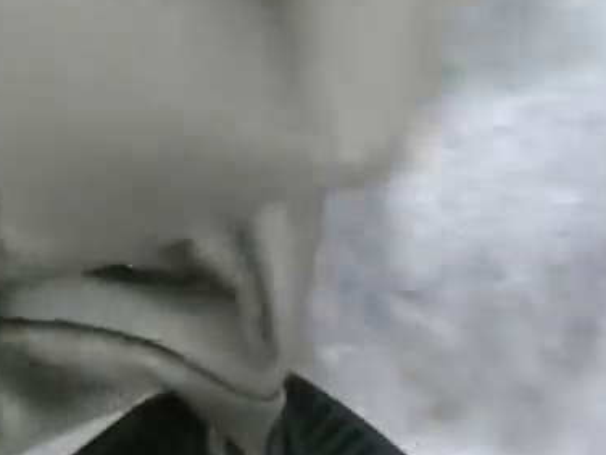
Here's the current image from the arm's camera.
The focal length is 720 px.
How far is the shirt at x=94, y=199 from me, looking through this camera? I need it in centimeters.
11.6 centimeters
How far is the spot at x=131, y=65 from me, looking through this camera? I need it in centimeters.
10.6 centimeters
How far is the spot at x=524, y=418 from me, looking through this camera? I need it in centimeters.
14.0 centimeters
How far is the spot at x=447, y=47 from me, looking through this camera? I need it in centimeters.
10.9 centimeters
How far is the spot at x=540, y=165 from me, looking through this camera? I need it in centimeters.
11.8 centimeters
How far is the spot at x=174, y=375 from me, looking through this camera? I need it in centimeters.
12.4 centimeters
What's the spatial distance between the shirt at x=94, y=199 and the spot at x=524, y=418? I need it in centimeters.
9.0 centimeters
